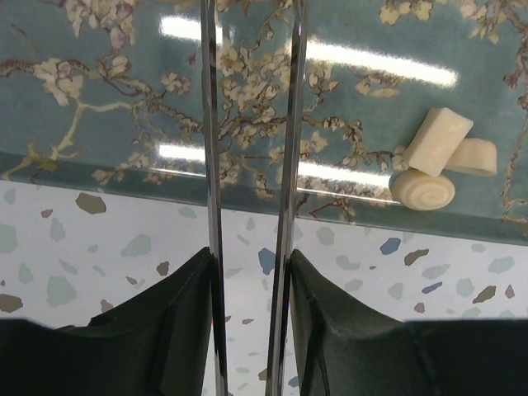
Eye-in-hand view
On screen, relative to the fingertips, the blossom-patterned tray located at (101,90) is higher.
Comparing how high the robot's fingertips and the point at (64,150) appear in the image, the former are lower.
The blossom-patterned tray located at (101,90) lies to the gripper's left.
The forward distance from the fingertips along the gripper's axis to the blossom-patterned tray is 8.4cm.
